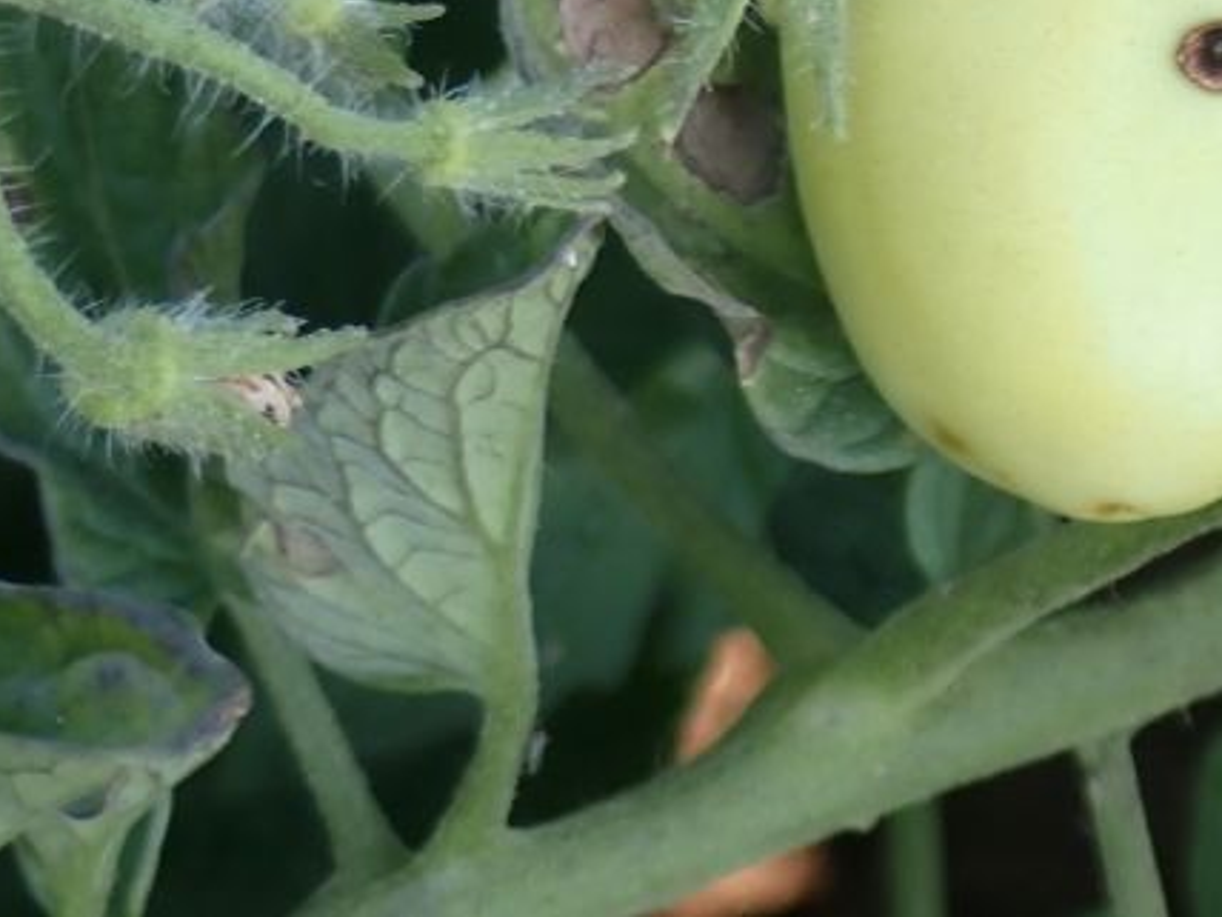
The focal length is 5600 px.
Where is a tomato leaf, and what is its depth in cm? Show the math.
Location: (418, 489)
Edges: (341, 669), (581, 232)
Size in the image = sqrt((581 - 341)^2 + (669 - 232)^2) = 499 px
Real size ≈ 3.0 cm
Depth = focal length * real size / size in the image = 5600 * 3.0 / 499 = 33.7 cm
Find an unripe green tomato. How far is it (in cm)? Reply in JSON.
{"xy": [1146, 132], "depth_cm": 30.7}
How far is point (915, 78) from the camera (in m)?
0.310
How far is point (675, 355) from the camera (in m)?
0.465
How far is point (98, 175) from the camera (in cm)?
38.4
